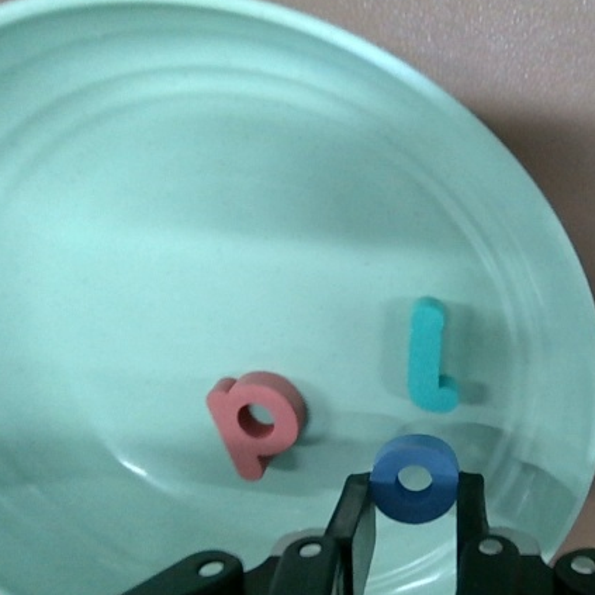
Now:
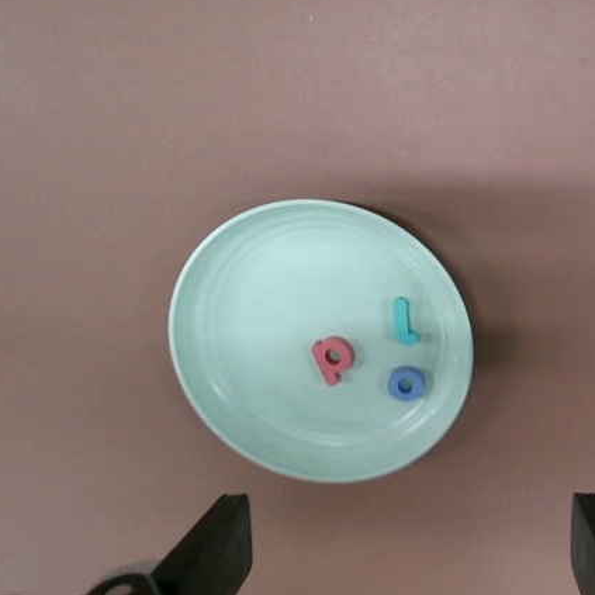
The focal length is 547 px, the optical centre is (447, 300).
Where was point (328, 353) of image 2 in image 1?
[246, 411]
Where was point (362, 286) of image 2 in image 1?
[339, 263]
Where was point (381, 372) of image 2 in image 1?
[366, 458]
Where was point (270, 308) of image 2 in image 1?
[115, 295]
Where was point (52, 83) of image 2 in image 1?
out of view
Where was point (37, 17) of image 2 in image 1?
out of view
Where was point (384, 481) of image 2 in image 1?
out of view
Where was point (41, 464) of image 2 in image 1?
out of view
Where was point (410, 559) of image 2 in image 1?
out of view
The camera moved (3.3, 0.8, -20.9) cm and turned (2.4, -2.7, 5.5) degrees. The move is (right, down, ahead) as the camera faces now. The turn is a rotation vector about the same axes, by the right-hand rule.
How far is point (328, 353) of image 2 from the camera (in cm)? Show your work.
In image 1: (246, 411)
Lens distortion: small
Without the rotation = (246, 411) rotated by (-2.4, 2.7, -5.5) degrees = (285, 451)
Disparity in y = 451 − 353 = 98 px
Pixels from centre = 451 − 300 = 151 px
Depth = (focal length × move down − pixels from centre × move ahead) ÷ disparity = (547 × 0.8 − 151 × (-20.9)) ÷ 98 = (437.6 − (-3155.9)) ÷ 98 = 3593.5 ÷ 98 = 36.7 cm
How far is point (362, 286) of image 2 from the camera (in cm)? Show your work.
In image 1: (339, 263)
Lens distortion: small
Without the rotation = (339, 263) rotated by (-2.4, 2.7, -5.5) degrees = (364, 295)
Disparity in y = 295 − 286 = 9 px, too small to triangulate
Depth ≈ 35.8 cm
